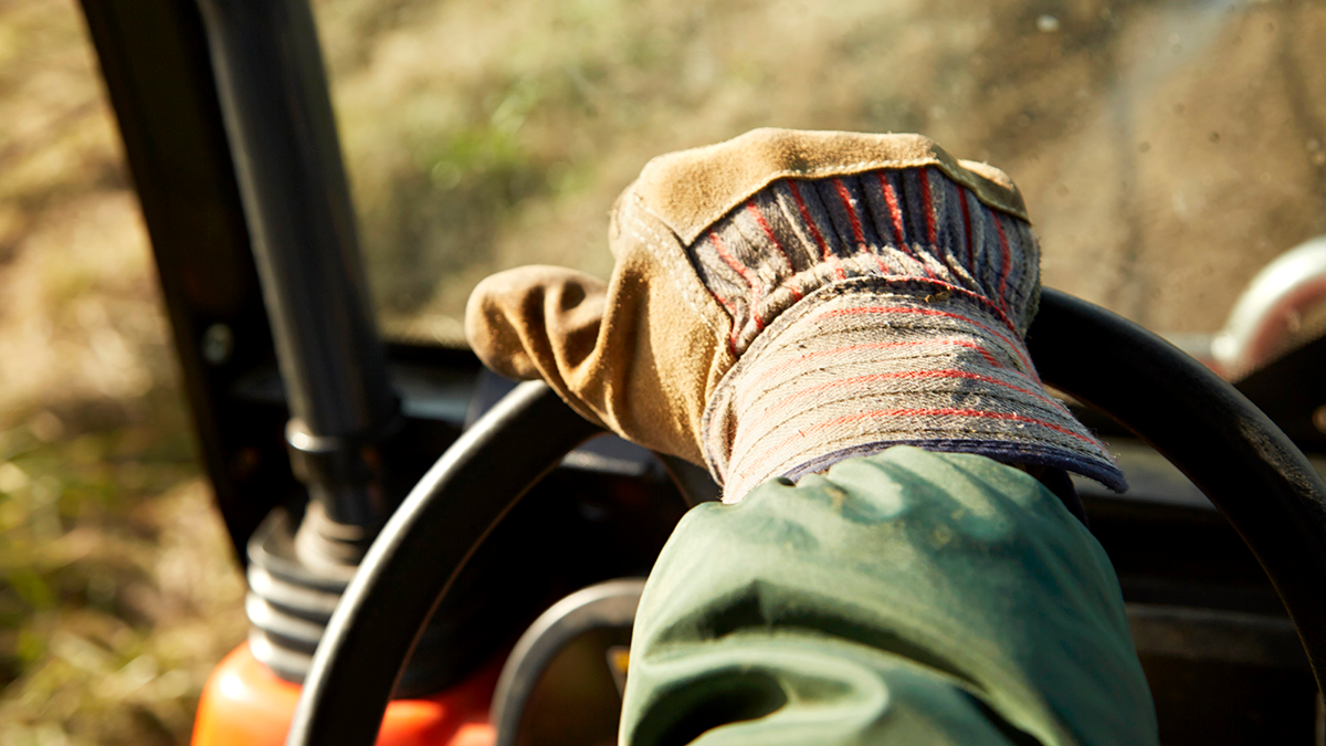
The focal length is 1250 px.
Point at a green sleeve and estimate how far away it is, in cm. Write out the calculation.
Location: (887, 618)
Edge pixels: (637, 621), (1122, 613)
Size in pixels = sqrt((1122 - 637)^2 + (621 - 613)^2) = 485 px
Real size ≈ 11.8 cm
Distance from the camera = focal length * real size / size in pixels = 1250 * 11.8 / 485 = 30.4 cm
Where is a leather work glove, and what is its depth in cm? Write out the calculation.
Location: (800, 310)
Edge pixels: (471, 304), (1033, 315)
Size in pixels = sqrt((1033 - 471)^2 + (315 - 304)^2) = 562 px
Real size ≈ 17.8 cm
Distance from the camera = focal length * real size / size in pixels = 1250 * 17.8 / 562 = 39.6 cm
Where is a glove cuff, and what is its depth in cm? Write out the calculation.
Location: (887, 389)
Edge pixels: (716, 393), (1062, 405)
Size in pixels = sqrt((1062 - 716)^2 + (405 - 393)^2) = 346 px
Real size ≈ 9.9 cm
Distance from the camera = focal length * real size / size in pixels = 1250 * 9.9 / 346 = 35.8 cm
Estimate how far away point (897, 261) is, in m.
0.384
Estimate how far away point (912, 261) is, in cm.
38.4
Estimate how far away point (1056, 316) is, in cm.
44.7
